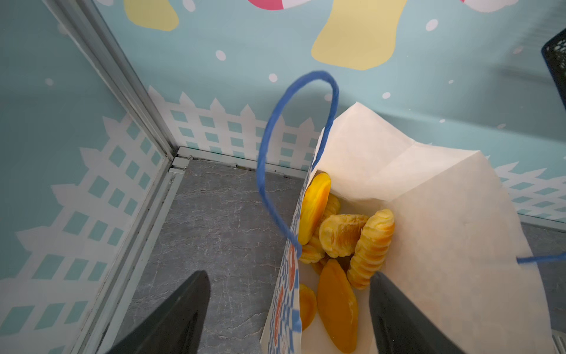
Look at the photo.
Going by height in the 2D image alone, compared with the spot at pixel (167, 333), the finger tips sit higher.
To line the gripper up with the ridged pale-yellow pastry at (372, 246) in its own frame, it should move 142 mm right and 158 mm down.
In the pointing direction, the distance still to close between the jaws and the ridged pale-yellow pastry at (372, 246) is 172 mm.
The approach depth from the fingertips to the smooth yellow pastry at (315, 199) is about 223 mm.
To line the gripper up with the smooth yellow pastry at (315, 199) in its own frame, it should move 53 mm right and 107 mm down.
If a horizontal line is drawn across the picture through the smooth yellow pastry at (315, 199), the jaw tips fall below it.
